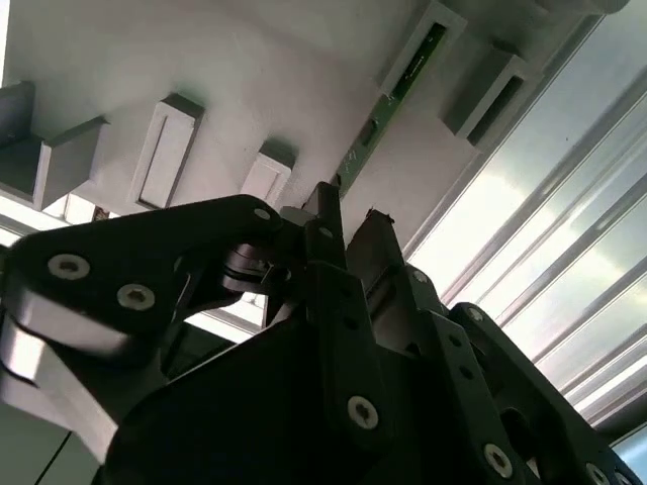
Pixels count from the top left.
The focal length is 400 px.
Distance of the surface at (x=608, y=115) relative to the surface at (x=618, y=240), in centimeters? No need to be exact. about 7 cm
Which one is more distant from the lens: the surface at (x=480, y=359) or the surface at (x=618, y=240)? the surface at (x=618, y=240)
is the surface at (x=608, y=115) behind the surface at (x=57, y=266) depth-wise
Yes or no? yes
Depth estimate for the surface at (x=285, y=132), please. Measure in centimeters. No need to be exact. about 19 cm
Which is the far one, the surface at (x=300, y=106) or the surface at (x=124, y=378)? the surface at (x=300, y=106)
Let me check the distance from the surface at (x=124, y=378) to the surface at (x=480, y=359). Measure in centimeters. No need to be exact. about 9 cm
